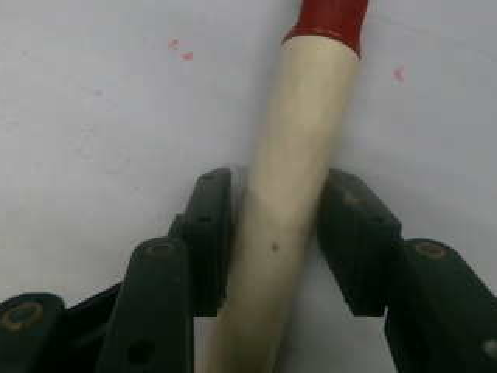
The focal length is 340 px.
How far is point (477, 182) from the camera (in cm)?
11.4
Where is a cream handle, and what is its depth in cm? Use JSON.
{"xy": [292, 179], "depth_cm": 8.3}
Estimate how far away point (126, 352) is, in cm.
4.7
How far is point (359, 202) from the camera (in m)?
0.076
